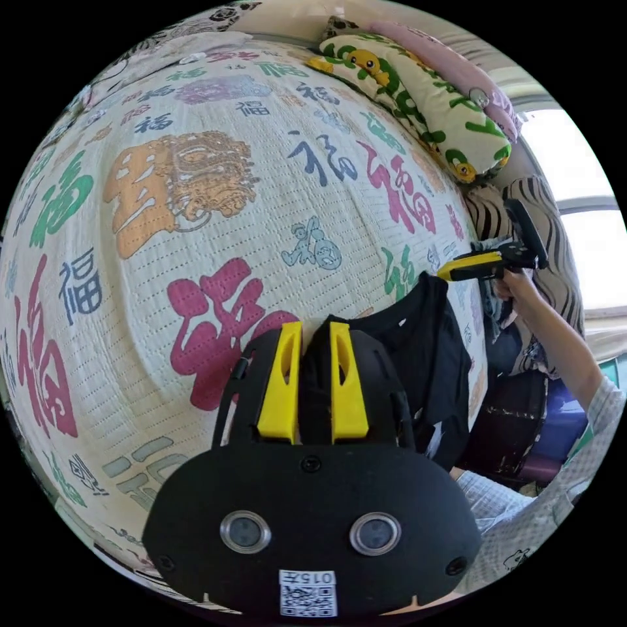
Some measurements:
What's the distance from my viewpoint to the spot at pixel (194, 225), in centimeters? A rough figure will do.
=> Maybe 14 cm.
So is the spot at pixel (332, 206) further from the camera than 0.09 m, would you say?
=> yes
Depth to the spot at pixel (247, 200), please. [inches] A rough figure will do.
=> Close to 6 in.
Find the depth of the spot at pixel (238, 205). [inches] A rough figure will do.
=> Roughly 6 in from the viewpoint.
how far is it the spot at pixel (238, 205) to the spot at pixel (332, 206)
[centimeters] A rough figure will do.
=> Roughly 12 cm.
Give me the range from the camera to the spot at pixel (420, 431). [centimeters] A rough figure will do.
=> Maybe 27 cm.
